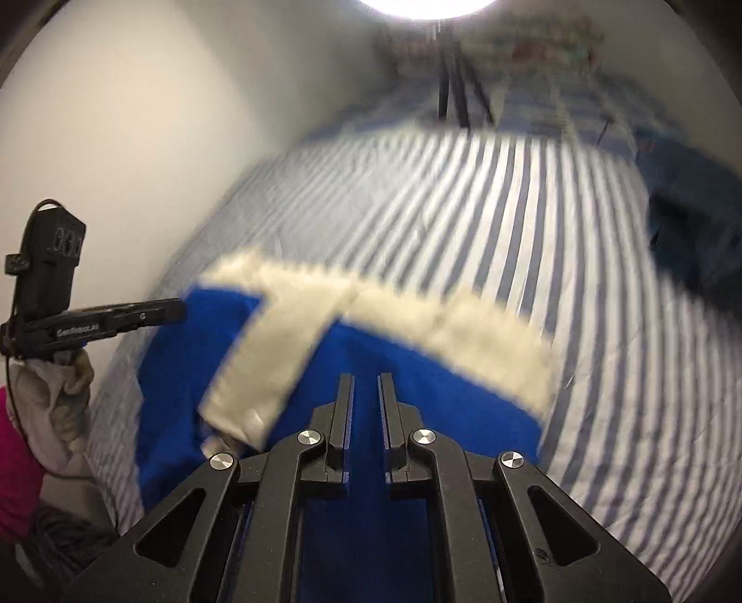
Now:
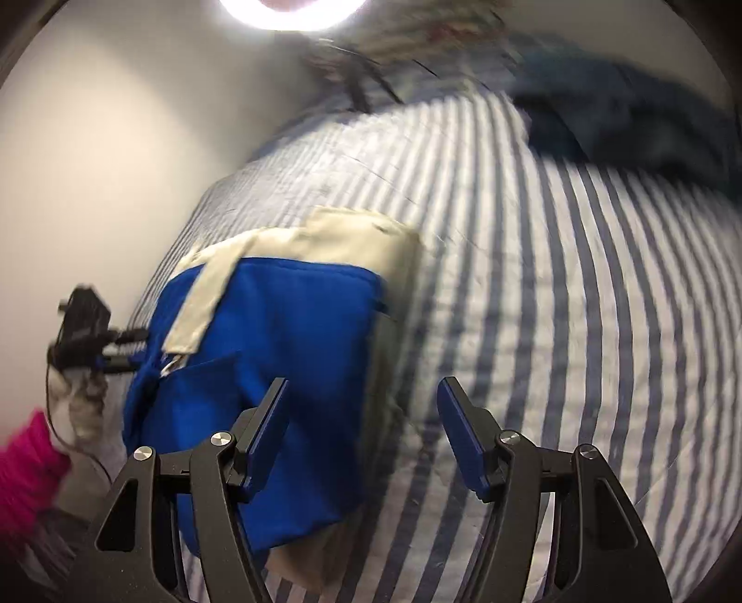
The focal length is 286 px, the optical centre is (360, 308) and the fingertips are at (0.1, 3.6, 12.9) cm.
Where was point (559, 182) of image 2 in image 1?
[675, 310]
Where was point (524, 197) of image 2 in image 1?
[646, 322]
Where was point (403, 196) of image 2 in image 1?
[522, 274]
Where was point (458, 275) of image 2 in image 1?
[583, 412]
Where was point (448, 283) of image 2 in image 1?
[573, 419]
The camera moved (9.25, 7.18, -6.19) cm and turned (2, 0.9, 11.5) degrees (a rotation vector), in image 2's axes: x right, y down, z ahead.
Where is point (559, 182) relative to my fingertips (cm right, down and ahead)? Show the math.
Same point in image 1: (675, 310)
Lens distortion: too large to triangulate
Estimated depth: about 20.8 cm
Right of the camera: about 19.2 cm
Down from the camera: about -12.2 cm
From the fingertips = (right, down, depth) - fingertips = (19.2, -12.2, 20.8) - (0.1, 3.6, 12.9) = (19.1, -15.8, 7.9) cm
Would closing now pinch that exact spot? no
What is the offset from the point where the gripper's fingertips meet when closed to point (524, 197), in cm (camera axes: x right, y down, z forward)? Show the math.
Same point in image 1: (646, 322)
Lens distortion: too large to triangulate
Estimated depth: about 22.0 cm
Right of the camera: about 15.2 cm
Down from the camera: about -10.3 cm
From the fingertips = (right, down, depth) - fingertips = (15.2, -10.3, 22.0) - (0.1, 3.6, 12.9) = (15.1, -13.9, 9.1) cm
Would closing now pinch that exact spot? no
